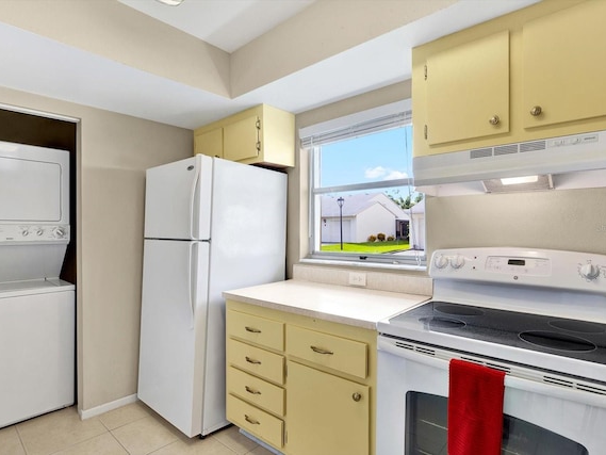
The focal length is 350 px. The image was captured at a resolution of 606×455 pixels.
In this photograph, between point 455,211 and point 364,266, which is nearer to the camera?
point 455,211

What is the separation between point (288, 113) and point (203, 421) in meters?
2.12

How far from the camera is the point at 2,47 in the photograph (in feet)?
5.28

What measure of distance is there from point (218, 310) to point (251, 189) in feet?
2.70

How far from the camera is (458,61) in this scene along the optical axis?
1528 mm

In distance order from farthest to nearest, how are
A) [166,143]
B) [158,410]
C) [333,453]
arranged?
[166,143]
[158,410]
[333,453]

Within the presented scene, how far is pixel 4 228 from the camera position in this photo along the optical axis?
93.3 inches

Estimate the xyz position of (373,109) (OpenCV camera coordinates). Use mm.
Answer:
(431, -725, 2144)

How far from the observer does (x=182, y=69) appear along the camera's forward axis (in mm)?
2016

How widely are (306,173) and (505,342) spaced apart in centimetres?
179

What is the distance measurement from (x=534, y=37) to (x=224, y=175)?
1658mm

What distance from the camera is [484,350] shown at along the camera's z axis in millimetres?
1155

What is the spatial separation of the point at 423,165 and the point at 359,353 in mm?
875

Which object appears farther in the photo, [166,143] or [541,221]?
[166,143]

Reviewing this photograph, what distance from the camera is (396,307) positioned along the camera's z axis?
66.0 inches

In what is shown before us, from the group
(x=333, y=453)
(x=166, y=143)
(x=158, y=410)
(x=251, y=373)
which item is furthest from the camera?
(x=166, y=143)

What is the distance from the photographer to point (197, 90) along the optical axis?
2.12 m

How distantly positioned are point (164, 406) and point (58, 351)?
0.89 m

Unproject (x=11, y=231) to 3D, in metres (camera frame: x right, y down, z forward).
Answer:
(-2.04, 0.03, 2.40)

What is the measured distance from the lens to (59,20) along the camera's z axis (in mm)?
1556

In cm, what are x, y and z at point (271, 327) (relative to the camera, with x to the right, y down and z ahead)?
(-17, 52, 182)

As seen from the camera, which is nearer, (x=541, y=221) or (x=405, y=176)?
(x=541, y=221)

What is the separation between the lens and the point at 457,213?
6.08 feet
